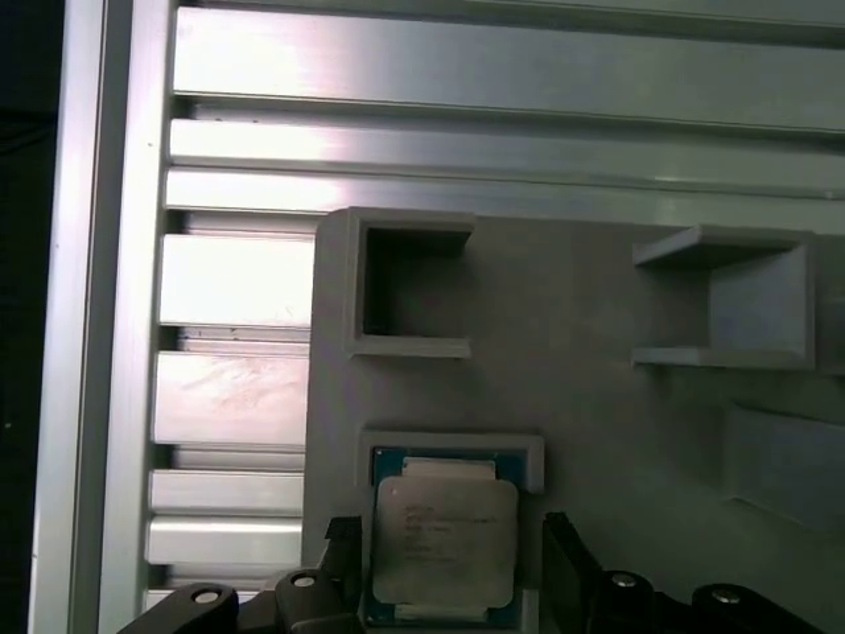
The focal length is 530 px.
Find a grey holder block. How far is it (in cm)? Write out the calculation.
Pixel: (755, 278)
Edge pixels: (723, 365), (725, 227)
Size in pixels = √((725 - 723)² + (365 - 227)²) = 138 px
True size ≈ 3.8 cm
Distance from the camera = focal length · true size / size in pixels = 530 · 3.8 / 138 = 14.6 cm
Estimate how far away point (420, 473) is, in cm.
15.9
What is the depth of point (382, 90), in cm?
18.3
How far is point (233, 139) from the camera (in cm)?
18.1
